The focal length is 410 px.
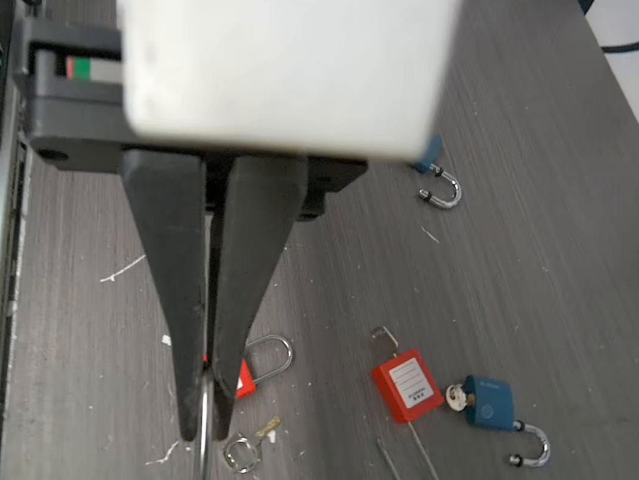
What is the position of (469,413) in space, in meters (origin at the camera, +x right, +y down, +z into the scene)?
(0.122, 0.138, 0.353)

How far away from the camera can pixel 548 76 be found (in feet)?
2.00

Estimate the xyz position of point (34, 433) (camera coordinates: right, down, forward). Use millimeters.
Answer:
(-202, 128, 247)

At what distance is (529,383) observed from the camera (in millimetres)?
392

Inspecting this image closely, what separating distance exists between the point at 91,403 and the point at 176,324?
0.740 feet

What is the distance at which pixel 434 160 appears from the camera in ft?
1.58

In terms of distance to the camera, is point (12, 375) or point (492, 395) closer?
point (12, 375)

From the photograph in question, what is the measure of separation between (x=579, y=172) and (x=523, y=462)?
334 mm

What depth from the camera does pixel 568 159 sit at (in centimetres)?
54.6

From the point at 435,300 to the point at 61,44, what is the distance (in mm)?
362

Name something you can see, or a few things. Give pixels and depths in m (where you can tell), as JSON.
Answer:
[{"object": "open shackle", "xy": [545, 454], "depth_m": 0.360}, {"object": "ring", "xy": [245, 451]}, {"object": "white label", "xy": [405, 391], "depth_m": 0.327}]

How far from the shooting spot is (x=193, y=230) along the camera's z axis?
103mm

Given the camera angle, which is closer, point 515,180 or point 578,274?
point 578,274

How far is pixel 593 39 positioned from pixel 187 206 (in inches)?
29.33

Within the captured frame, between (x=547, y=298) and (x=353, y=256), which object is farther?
(x=547, y=298)

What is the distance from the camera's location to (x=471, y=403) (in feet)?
1.16

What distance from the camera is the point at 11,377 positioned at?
10.15 inches

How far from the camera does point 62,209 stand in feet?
1.07
